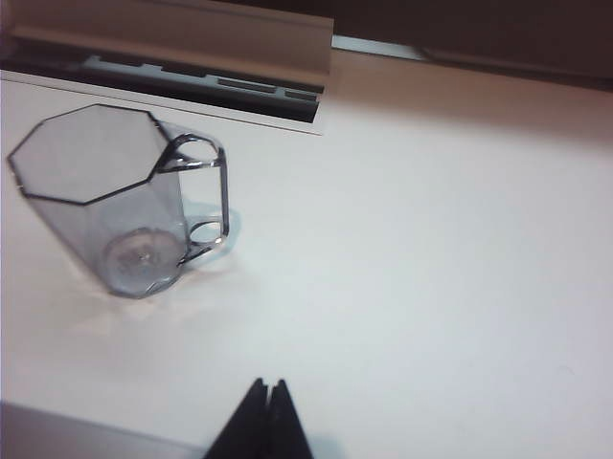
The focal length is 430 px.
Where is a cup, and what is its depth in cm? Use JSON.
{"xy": [121, 202], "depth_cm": 21.8}
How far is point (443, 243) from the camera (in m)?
0.331
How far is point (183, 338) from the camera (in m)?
0.273
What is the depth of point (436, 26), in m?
0.448
